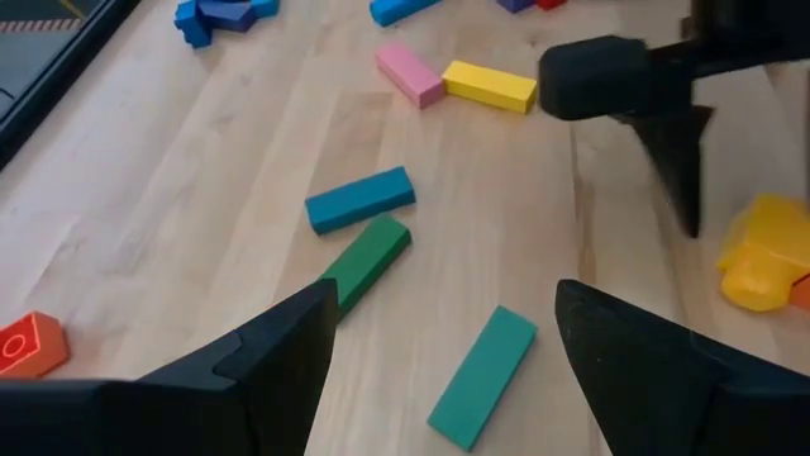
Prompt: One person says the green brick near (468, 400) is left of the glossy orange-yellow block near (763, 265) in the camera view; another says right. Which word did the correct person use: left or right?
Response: left

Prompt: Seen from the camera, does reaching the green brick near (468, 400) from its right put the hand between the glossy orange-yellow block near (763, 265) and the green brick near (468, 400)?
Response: yes

